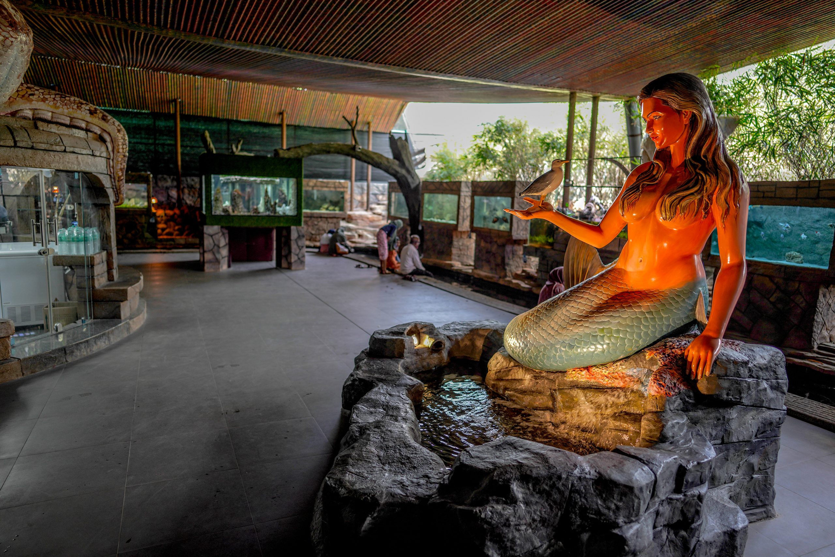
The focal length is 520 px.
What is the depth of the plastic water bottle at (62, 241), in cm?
515.6
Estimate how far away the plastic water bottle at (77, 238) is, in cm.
542.6
